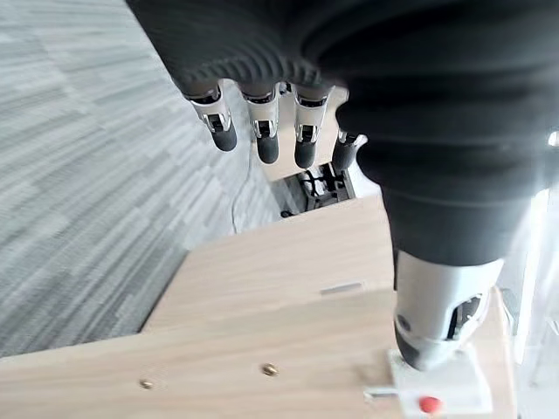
1. What's the distance to the surface at (196, 179) from the camera position? Tell me briefly.
In camera coordinates, the surface at (196, 179) has a depth of 125.9 centimetres.
2. What's the distance to the surface at (403, 280) from the camera position? Tell me briefly.
In camera coordinates, the surface at (403, 280) has a depth of 7.7 centimetres.
3. What's the distance to the surface at (100, 132) from the camera position? Tell me briefly.
In camera coordinates, the surface at (100, 132) has a depth of 87.7 centimetres.
4. What's the distance to the surface at (169, 89) from the camera position? Tell me briefly.
In camera coordinates, the surface at (169, 89) has a depth of 127.2 centimetres.
